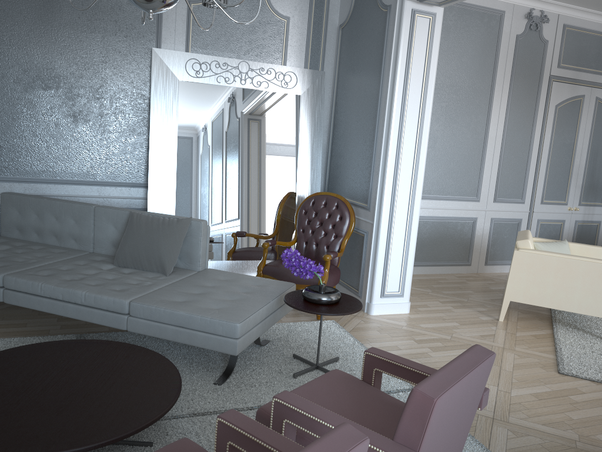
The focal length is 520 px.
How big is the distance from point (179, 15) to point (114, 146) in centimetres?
110

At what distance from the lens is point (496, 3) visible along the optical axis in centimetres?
494

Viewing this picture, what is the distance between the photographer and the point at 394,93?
11.7ft

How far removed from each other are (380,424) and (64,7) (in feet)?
11.4

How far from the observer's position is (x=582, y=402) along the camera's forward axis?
8.82 feet

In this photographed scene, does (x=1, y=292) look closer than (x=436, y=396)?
No

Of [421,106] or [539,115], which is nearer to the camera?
[421,106]

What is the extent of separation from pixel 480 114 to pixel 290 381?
355 cm

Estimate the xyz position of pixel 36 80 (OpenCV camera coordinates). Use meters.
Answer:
(-1.85, -0.95, 3.66)

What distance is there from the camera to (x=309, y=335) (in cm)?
325

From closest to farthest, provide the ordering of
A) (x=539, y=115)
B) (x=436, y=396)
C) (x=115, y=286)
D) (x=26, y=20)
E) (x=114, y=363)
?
(x=436, y=396) < (x=114, y=363) < (x=115, y=286) < (x=26, y=20) < (x=539, y=115)

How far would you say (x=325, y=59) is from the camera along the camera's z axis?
14.4 feet

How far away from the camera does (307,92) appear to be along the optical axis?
4.32m

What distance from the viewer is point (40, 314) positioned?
10.7 ft

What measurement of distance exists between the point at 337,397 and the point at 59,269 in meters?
1.94

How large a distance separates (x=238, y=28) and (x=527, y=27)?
290 centimetres

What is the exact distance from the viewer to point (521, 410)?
255 centimetres

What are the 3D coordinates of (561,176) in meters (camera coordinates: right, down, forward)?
(2.80, -0.43, 5.60)

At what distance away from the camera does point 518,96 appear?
17.1ft

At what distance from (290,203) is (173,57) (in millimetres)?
1452

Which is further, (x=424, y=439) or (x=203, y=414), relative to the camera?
(x=203, y=414)

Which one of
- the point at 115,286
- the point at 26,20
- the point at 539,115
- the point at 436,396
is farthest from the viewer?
the point at 539,115

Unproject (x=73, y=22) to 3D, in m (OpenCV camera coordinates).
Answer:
(-1.60, -1.37, 3.68)
